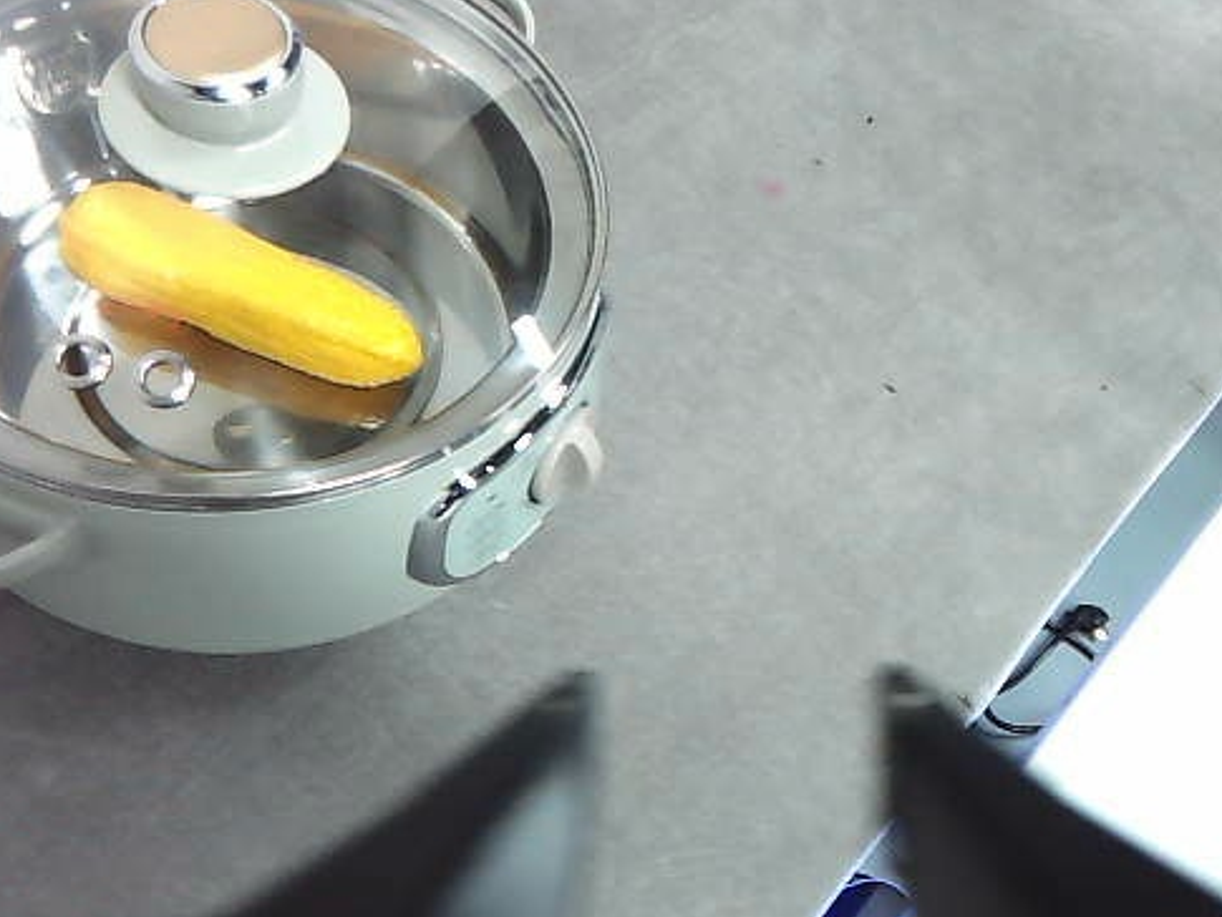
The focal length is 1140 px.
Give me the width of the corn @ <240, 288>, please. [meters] 0.043 meters
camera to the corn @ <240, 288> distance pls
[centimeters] 40.3 centimeters
